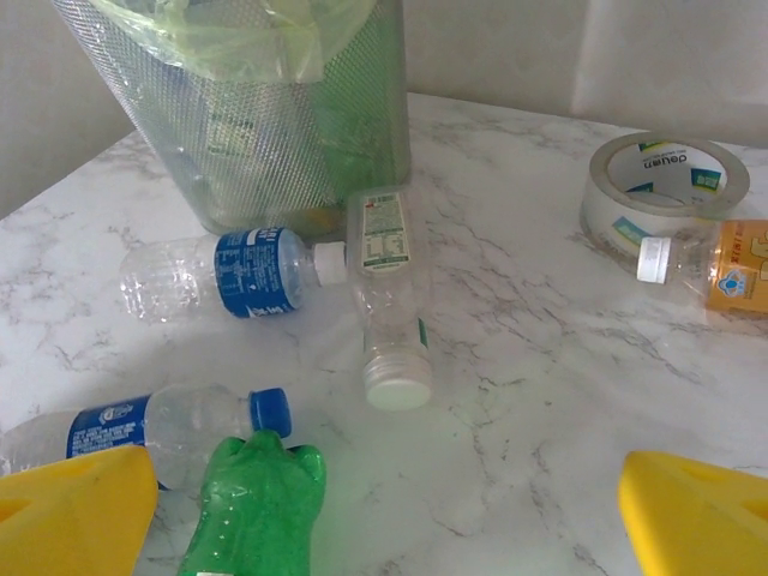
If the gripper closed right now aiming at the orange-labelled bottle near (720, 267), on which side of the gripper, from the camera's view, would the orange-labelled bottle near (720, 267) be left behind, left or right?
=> Right
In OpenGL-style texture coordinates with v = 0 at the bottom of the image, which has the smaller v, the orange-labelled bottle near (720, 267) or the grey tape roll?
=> The orange-labelled bottle
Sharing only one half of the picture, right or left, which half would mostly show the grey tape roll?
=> Right
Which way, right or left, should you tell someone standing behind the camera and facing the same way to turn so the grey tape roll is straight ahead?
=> Right
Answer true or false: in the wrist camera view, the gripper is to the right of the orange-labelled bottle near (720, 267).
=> False
